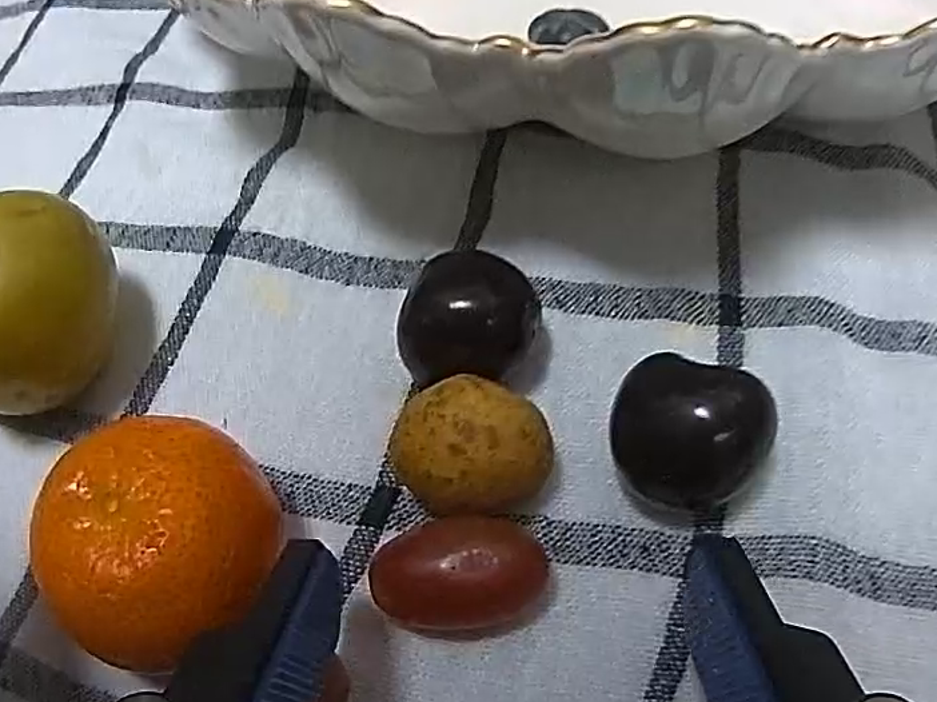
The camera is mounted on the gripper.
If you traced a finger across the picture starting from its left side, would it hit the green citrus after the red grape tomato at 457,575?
No
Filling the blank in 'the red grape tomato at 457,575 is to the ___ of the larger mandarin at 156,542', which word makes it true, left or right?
Right
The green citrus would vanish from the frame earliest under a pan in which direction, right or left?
Right
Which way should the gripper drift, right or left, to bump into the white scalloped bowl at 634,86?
Right
